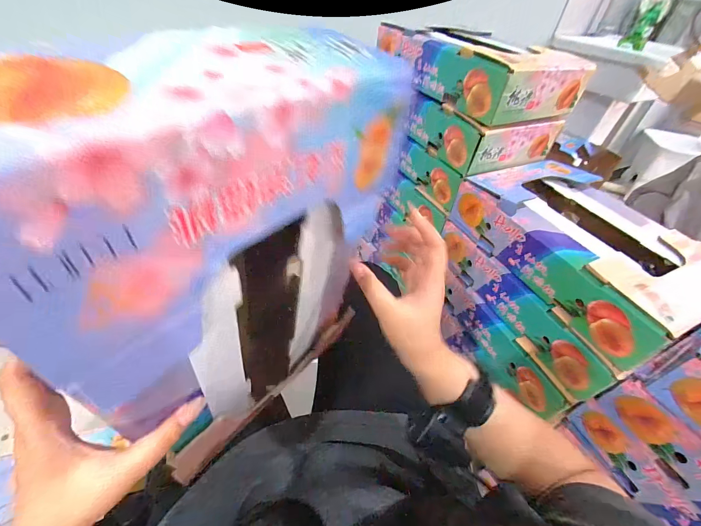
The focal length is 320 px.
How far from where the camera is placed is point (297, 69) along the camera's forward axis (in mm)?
170

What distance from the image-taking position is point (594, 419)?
562 millimetres

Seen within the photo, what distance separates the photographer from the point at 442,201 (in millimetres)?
741

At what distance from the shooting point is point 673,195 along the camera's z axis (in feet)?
2.674

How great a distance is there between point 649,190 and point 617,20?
3.844 feet

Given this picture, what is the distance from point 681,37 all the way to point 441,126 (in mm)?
1657

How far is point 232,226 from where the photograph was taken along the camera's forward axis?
15.9 cm

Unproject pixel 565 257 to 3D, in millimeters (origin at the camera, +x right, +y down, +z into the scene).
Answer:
(335, -8, 500)

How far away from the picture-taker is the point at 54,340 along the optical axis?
115 mm

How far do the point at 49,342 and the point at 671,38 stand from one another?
230.4 cm

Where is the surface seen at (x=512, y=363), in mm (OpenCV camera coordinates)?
(319, 198, 632)

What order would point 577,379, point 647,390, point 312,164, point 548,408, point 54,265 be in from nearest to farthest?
point 54,265 → point 312,164 → point 647,390 → point 577,379 → point 548,408

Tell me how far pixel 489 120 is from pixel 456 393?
491 mm

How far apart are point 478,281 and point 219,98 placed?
24.99 inches

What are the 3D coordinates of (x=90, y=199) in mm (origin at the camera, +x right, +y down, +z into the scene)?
(-84, -21, 103)

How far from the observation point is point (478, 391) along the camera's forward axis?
314mm

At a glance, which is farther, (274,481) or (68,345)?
(274,481)

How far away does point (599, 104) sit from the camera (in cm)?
146.5

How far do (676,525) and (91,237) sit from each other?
2.594 feet

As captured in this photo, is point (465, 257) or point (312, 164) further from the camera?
point (465, 257)

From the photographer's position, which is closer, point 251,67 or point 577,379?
point 251,67

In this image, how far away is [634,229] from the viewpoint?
0.574 meters

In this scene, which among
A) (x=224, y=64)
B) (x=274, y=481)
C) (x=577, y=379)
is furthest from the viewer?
(x=577, y=379)
